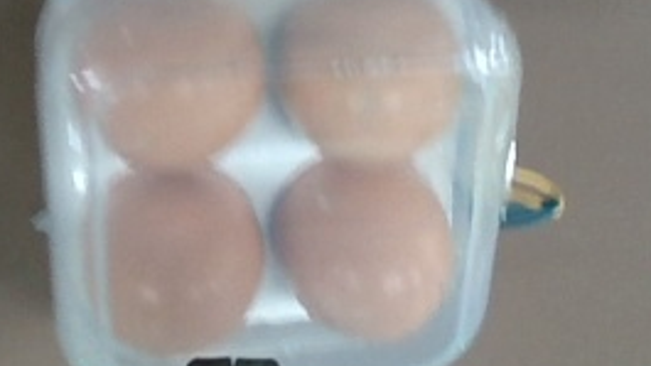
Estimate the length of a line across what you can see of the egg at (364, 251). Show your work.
Physical size ~ 4.0 cm
Edges: (281, 251), (453, 251)
Size in pixels = 453 - 281 = 172 px
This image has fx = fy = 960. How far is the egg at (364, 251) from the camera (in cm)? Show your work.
Depth = focal length * physical size / size in pixels = 960 * 4.0 / 172 = 22.3 cm
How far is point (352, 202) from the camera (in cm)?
22.0
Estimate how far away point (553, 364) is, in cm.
31.1
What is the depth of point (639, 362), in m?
0.318
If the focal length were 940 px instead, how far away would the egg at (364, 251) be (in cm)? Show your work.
Depth = focal length * physical size / size in pixels = 940 * 4.0 / 172 = 21.9 cm
